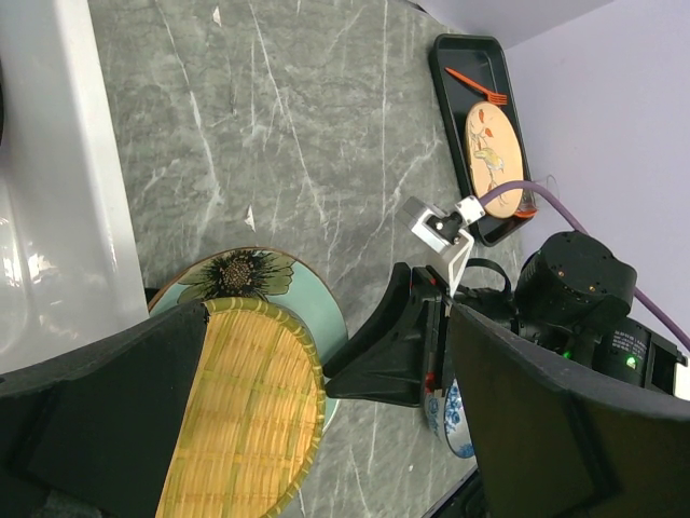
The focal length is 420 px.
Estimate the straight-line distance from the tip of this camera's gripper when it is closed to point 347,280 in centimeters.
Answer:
34.9

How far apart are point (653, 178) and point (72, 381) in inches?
34.31

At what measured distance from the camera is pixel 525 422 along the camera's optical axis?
0.285 feet

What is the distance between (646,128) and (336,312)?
2.168ft

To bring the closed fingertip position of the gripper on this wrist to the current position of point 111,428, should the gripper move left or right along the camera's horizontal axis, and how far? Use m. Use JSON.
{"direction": "left", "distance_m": 0.044}

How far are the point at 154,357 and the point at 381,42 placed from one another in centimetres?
57.4

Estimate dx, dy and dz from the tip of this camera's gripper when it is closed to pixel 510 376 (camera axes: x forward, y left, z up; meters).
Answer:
(-0.055, -0.043, -0.008)

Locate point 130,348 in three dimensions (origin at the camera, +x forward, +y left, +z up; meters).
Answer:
(0.098, 0.050, -0.020)

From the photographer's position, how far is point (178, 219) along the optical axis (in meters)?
0.364

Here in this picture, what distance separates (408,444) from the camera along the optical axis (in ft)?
1.809

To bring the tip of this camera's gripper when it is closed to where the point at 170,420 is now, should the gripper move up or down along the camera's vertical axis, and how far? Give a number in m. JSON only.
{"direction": "down", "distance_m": 0.028}

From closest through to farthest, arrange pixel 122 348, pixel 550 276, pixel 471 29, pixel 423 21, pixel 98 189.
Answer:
pixel 122 348, pixel 98 189, pixel 550 276, pixel 423 21, pixel 471 29

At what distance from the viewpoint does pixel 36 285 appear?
0.873 ft

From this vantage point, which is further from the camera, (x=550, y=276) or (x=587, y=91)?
(x=587, y=91)

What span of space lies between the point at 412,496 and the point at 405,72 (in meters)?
0.585

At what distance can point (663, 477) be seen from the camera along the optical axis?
5.4 cm

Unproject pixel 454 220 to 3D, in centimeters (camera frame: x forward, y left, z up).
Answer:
(31.6, -8.3, 3.1)

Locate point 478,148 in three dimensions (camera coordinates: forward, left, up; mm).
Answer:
(719, -230, 194)

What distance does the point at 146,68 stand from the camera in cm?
35.4

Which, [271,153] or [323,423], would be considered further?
[271,153]

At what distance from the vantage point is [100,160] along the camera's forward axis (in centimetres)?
17.3

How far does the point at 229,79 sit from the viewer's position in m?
0.407

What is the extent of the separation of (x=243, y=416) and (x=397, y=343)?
0.133 meters

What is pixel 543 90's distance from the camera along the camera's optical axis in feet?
2.629

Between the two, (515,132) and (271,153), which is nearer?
(271,153)

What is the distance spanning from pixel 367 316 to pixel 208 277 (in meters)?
0.243

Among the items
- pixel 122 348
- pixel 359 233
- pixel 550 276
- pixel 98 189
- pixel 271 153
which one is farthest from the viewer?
pixel 359 233
